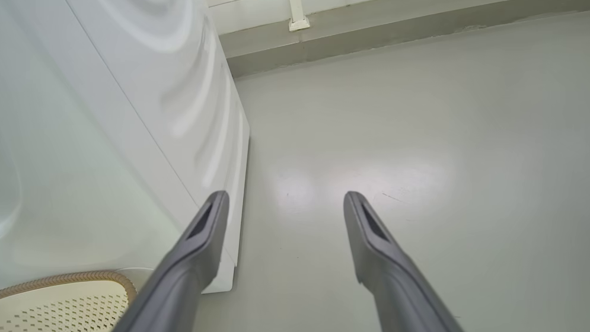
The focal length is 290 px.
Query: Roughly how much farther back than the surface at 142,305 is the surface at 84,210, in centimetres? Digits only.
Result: 22.7
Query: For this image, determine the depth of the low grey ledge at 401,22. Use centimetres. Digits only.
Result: 95.8
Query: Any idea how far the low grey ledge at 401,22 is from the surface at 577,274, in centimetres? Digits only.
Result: 81.8
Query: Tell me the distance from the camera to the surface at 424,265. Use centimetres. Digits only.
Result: 46.3
